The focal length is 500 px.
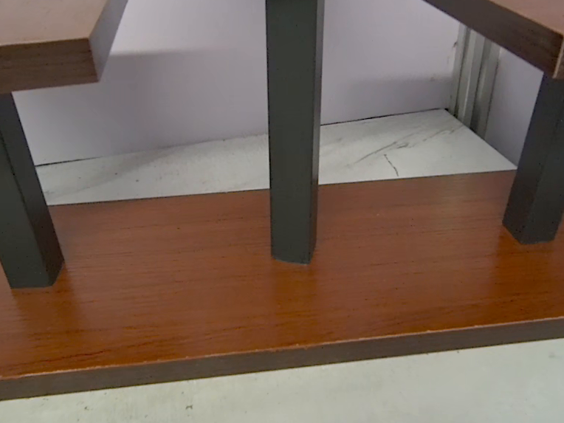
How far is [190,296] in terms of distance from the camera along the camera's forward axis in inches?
11.55

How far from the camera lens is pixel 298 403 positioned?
25.3 centimetres

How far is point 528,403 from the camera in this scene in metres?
0.25

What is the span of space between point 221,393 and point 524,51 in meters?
0.21

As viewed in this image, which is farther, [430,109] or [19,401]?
[430,109]

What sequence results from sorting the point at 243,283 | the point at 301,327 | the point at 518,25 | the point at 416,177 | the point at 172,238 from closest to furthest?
the point at 518,25, the point at 301,327, the point at 243,283, the point at 172,238, the point at 416,177

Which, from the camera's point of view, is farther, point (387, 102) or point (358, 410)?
point (387, 102)

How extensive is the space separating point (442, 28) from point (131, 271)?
361 millimetres

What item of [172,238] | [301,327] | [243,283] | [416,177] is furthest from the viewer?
[416,177]

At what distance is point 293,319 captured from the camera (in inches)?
10.89

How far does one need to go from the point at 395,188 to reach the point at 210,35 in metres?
0.20

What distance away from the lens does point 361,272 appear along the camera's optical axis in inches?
11.97

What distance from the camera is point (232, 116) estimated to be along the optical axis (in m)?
0.47

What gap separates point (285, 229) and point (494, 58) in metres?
0.31

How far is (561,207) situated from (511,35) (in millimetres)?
136

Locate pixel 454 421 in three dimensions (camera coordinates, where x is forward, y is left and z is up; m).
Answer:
(0.243, -0.085, -0.096)

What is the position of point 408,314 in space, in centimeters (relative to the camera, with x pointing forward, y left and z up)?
(27.6, -7.1, -5.4)

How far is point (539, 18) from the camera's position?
7.82 inches

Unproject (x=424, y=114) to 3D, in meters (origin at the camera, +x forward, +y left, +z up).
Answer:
(0.516, -0.150, 0.094)

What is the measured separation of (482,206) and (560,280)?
3.08 inches

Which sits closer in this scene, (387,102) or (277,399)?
(277,399)

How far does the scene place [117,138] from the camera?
1.510 ft

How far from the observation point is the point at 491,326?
268 millimetres
